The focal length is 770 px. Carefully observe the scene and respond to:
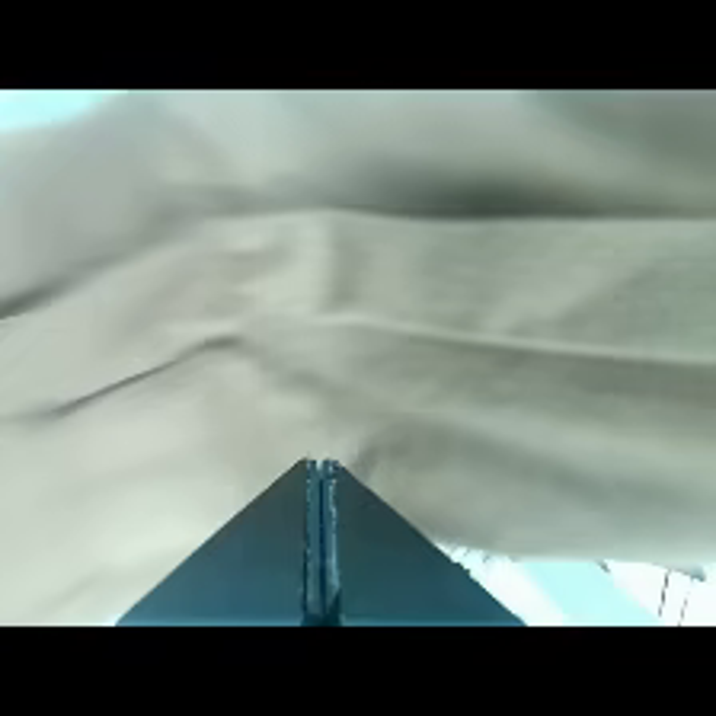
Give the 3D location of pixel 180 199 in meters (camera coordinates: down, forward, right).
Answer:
(-0.055, 0.248, -0.049)

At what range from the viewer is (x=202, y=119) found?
24.0 centimetres

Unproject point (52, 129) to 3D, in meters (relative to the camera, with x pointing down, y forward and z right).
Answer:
(-0.068, 0.216, -0.079)

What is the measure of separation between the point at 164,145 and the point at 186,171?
0.011 meters

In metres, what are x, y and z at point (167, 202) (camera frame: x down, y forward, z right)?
(-0.054, 0.247, -0.053)

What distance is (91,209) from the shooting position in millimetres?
234

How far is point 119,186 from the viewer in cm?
23.6

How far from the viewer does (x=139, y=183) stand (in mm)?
239

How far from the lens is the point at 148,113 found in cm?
23.0

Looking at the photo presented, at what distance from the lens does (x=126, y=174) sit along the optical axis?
235 mm

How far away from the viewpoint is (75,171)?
8.92 inches

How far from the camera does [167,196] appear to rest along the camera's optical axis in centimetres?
24.6

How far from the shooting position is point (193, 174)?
247 millimetres
